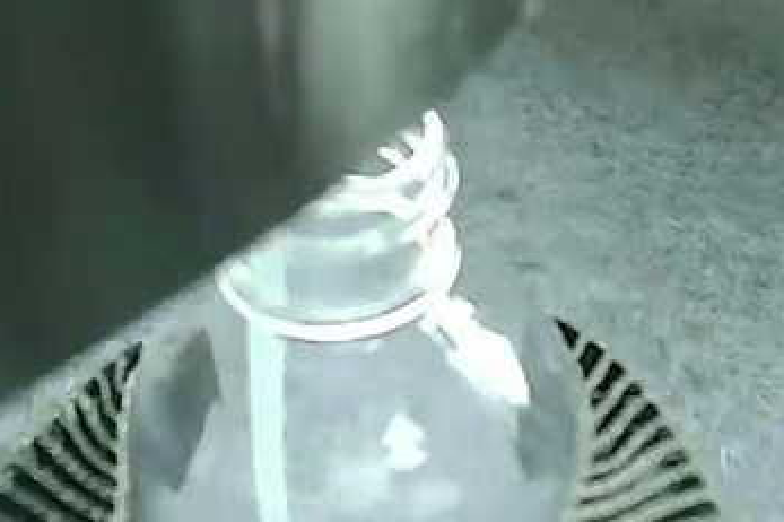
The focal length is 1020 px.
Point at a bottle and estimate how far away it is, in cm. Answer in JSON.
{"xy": [355, 441], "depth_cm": 9.0}
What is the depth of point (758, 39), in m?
0.381
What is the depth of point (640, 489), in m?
0.090
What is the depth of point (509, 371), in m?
0.094
